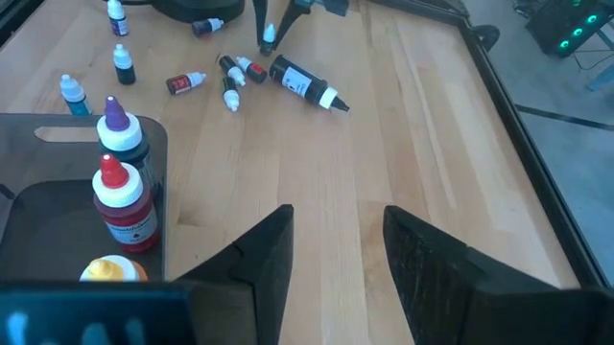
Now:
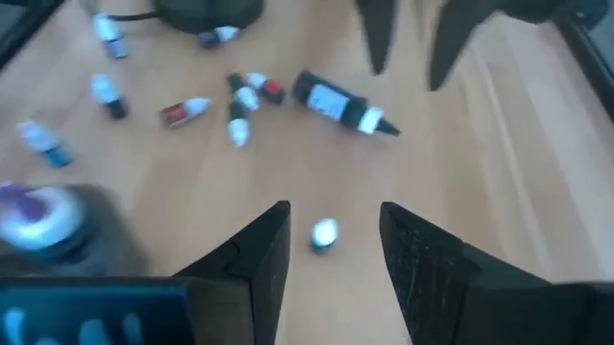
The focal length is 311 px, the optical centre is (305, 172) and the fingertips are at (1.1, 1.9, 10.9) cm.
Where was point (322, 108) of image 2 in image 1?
[292, 86]
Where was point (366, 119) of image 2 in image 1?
[325, 97]
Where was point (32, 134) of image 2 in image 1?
[68, 86]
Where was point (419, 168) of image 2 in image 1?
[363, 135]
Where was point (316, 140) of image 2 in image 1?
[288, 111]
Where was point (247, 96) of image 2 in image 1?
[237, 74]
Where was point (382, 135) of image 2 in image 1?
[336, 110]
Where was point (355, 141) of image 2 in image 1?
[317, 113]
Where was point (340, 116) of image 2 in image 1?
[305, 93]
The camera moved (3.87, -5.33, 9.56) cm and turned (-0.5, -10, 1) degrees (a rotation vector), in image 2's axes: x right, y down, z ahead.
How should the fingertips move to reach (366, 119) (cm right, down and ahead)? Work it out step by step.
In image 1: (325, 97)
Lens distortion: small
Corrected for the turn = (325, 97) rotated by (0.5, 10, -1) degrees = (379, 91)
Shift in y = 91 - 119 = -28 px
Pixels from centre = 91 - 172 = -81 px
Depth = (focal length * move down - pixels from centre * move ahead) / shift = (311 * (-5.33) - (-81) * 9.56) / (-28) = (-1657.63 - (-774.36)) / (-28) = -883.27 / (-28) = 31.5 cm
Right of the camera = (x - centre x) * depth / focal length = (366 - 305) * 31.5 / 311 = 6.2 cm
Down from the camera = (y - centre y) * depth / focal length = (119 - 172) * 31.5 / 311 = -5.4 cm
From the fingertips = (right, down, depth) - fingertips = (6.2, -5.4, 31.5) - (1.1, 1.9, 10.9) = (5.1, -7.3, 20.6) cm
Between the fingers? no
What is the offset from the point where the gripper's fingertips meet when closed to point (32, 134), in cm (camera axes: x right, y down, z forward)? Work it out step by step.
In image 1: (68, 86)
Lens distortion: small
Corrected for the turn = (68, 86) rotated by (0.5, 10, -1) degrees = (143, 96)
Shift in x = 143 - 32 = 111 px
Pixels from centre = 143 - 305 = -162 px
Depth = (focal length * move right - pixels from centre * move ahead) / shift = (311 * 3.87 - (-162) * 9.56) / 111 = (1203.57 - (-1548.72)) / 111 = 2752.29 / 111 = 24.8 cm
Right of the camera ~ -22.1 cm
Down from the camera ~ -3.1 cm
From the fingertips = (right, down, depth) - fingertips = (-22.1, -3.1, 24.8) - (1.1, 1.9, 10.9) = (-23.2, -5.0, 13.9) cm
Between the fingers? no
